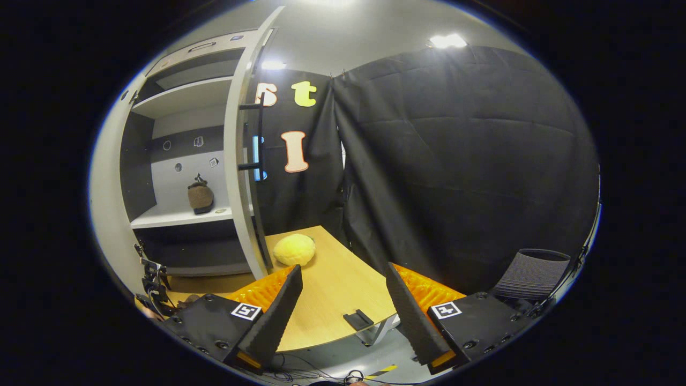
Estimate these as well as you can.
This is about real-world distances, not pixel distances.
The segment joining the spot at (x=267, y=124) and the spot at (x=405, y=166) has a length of 85.2 centimeters.
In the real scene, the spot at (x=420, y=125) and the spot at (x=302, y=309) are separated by 99.8 centimeters, point to point.
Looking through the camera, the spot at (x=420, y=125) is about 70.5 centimeters away.
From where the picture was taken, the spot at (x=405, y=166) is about 81.6 centimeters away.
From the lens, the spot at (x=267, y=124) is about 88.0 centimeters away.
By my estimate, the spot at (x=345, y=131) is 107.3 centimeters from the camera.
